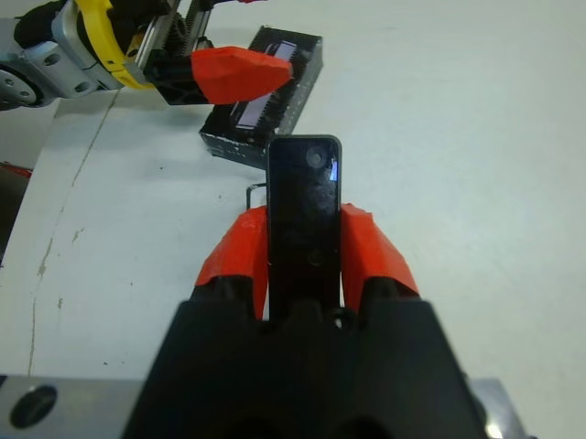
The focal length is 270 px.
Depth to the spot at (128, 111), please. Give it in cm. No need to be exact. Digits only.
23
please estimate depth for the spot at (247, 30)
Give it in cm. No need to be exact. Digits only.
25
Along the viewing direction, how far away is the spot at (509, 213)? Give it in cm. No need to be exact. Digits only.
17
